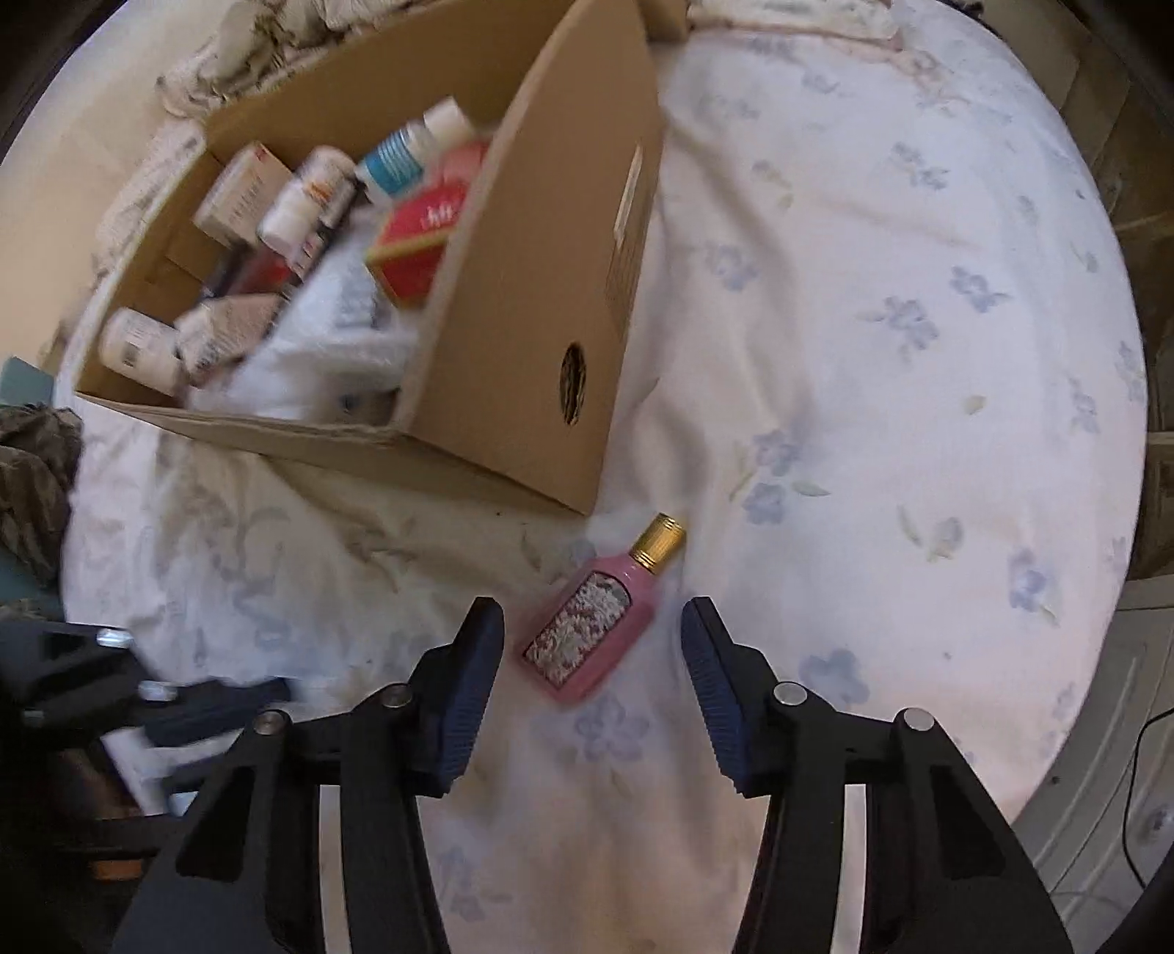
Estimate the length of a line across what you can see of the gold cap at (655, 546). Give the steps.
Real span ≈ 1.7 cm
Opposite edges: (642, 565), (675, 521)
Span in the image = sqrt((675 - 642)^2 + (565 - 521)^2) = 55 px
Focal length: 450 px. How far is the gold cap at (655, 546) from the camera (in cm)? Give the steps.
Depth = focal length * real span / span in the image = 450 * 1.7 / 55 = 13.9 cm
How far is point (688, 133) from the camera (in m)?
0.167
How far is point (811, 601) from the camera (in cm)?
12.8
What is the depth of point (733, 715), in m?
0.077
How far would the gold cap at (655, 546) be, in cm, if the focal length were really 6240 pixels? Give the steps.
Depth = focal length * real span / span in the image = 6240 * 1.7 / 55 = 192.9 cm
